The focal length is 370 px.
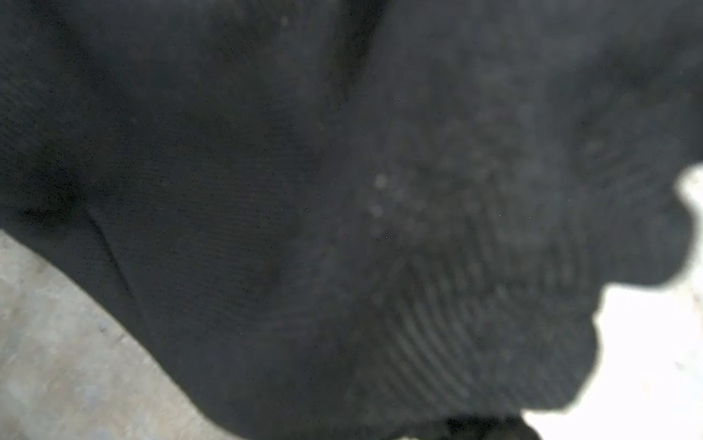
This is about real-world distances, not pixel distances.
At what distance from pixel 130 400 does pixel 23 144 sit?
0.080m

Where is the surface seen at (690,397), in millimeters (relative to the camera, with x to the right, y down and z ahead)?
(97, 47, 109)

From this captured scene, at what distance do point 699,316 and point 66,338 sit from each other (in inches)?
7.70

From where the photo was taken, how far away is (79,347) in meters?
0.115

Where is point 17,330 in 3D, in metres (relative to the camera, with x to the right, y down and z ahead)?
(-0.112, 0.034, 0.116)

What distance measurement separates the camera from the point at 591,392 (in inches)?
4.30

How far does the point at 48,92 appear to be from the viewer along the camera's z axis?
0.067m

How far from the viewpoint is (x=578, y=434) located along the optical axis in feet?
0.354

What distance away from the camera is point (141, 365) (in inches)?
4.47

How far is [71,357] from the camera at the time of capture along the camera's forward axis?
11.5 cm

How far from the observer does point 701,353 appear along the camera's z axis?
0.362 ft

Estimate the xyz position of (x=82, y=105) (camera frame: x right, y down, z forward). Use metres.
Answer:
(-0.054, -0.021, 0.071)

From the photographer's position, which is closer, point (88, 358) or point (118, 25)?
point (118, 25)

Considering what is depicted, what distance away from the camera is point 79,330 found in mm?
116

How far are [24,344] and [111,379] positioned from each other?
0.033 meters

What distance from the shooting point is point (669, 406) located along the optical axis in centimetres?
10.9

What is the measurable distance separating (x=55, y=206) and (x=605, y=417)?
156 millimetres

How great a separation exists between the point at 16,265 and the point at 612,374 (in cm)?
19.3
